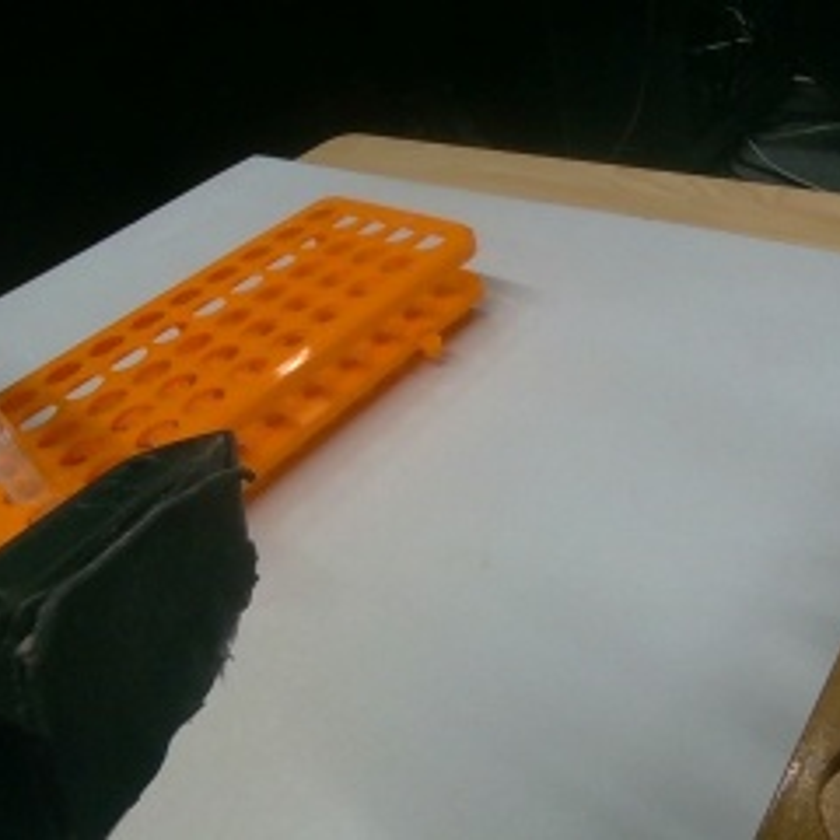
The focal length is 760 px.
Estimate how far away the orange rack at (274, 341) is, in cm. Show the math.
Actual size ≈ 21.2 cm
Edges: (49, 488), (472, 233)
Apparent size = √((472 - 49)² + (488 - 233)²) = 494 px
Depth = focal length · actual size / apparent size = 760 · 21.2 / 494 = 32.6 cm
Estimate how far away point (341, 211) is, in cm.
42.6
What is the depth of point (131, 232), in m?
0.593
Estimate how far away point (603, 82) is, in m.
1.524
